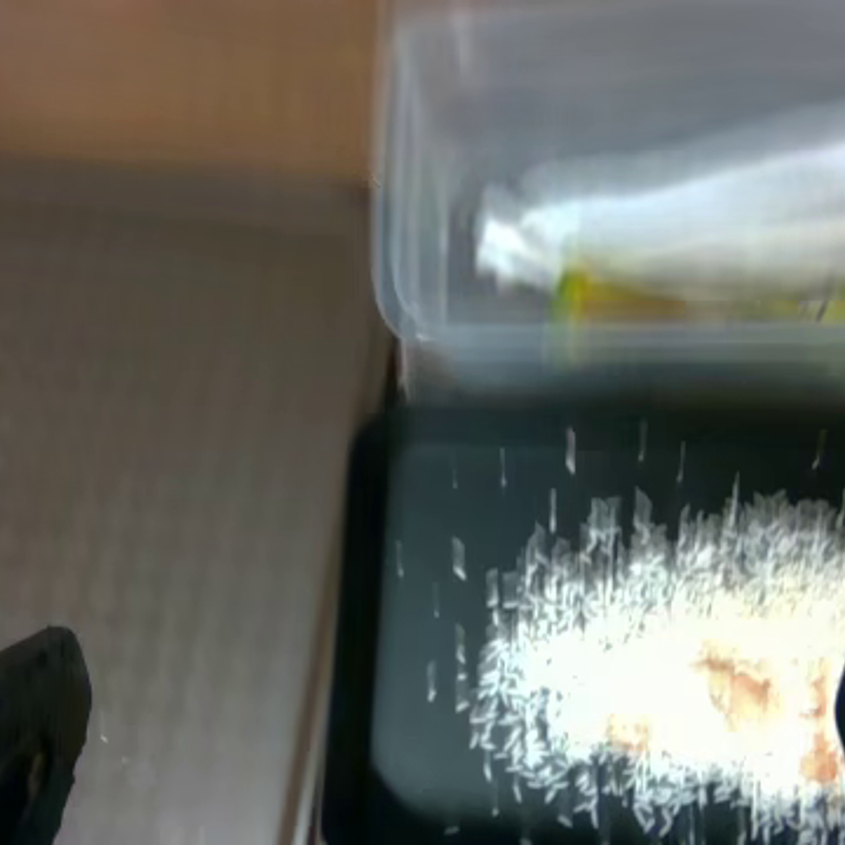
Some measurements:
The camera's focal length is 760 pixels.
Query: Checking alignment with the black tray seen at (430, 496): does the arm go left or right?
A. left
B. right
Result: A.
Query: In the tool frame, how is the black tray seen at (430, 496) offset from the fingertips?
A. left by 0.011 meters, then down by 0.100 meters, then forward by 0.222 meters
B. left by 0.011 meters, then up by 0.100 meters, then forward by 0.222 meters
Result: A.
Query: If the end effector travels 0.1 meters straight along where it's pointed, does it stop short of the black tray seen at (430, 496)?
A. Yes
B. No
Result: A.
